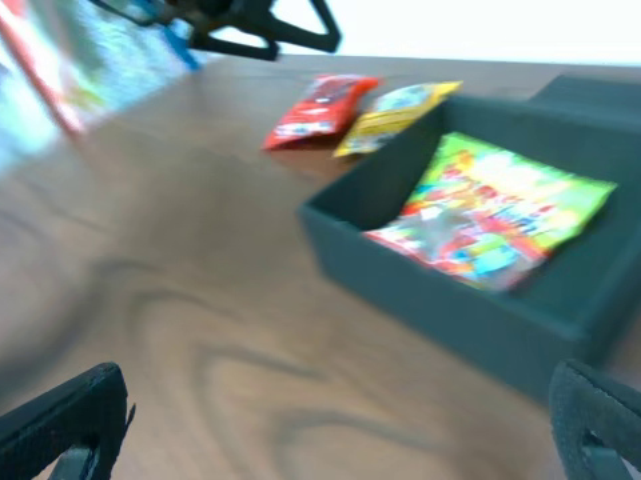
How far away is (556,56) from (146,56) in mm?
778

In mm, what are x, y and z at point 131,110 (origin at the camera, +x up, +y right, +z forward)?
(260, -377, 870)

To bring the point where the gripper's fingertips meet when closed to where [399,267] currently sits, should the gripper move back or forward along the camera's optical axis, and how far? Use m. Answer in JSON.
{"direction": "forward", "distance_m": 0.160}

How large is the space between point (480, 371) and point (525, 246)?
0.327ft

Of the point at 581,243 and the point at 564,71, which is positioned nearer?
the point at 581,243

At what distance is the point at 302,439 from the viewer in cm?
26.2

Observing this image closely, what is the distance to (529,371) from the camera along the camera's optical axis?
22.5 centimetres

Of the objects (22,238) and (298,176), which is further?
(22,238)

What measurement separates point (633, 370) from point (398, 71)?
550 mm

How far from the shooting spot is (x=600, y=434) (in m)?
0.073

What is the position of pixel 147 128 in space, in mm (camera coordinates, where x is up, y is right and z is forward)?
(195, -301, 760)

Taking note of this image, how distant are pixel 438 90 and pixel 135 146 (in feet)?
1.587

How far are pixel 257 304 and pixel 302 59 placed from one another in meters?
0.623

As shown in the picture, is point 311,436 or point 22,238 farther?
point 22,238

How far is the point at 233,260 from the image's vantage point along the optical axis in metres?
0.413

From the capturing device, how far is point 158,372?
1.088 feet

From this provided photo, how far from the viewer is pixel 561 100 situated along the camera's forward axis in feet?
1.576

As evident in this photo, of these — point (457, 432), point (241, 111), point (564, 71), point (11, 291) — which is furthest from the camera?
point (241, 111)

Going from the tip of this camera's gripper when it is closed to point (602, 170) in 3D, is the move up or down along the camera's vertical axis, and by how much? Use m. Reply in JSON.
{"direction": "up", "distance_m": 0.086}

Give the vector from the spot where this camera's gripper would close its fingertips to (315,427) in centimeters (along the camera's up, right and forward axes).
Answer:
(-8.0, -0.5, 17.0)

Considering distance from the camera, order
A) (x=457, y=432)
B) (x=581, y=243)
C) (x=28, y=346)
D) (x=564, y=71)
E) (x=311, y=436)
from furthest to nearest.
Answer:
1. (x=564, y=71)
2. (x=28, y=346)
3. (x=581, y=243)
4. (x=311, y=436)
5. (x=457, y=432)

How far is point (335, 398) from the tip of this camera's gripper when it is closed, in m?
0.194

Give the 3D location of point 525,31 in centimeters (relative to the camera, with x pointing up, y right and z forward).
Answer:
(28.9, 28.4, 58.6)

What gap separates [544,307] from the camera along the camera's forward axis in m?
0.283

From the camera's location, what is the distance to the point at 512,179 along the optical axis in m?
0.356

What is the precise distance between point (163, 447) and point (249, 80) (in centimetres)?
69.0

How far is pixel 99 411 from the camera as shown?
0.090 m
